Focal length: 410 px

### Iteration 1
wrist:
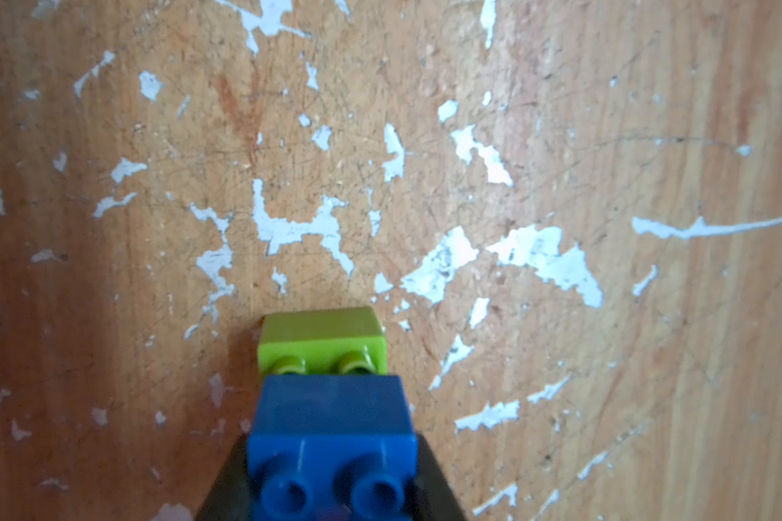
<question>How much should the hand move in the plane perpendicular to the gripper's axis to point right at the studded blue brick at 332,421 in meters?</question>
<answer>Right 0.000 m, then up 0.021 m.</answer>

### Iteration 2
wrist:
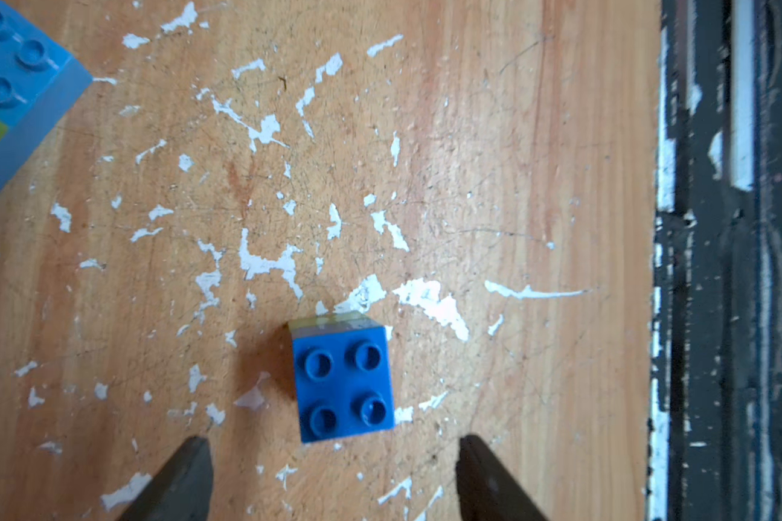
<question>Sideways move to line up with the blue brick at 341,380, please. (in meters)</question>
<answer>Right 0.003 m.</answer>
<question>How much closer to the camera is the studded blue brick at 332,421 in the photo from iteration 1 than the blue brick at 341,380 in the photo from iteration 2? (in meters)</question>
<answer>0.053 m.</answer>
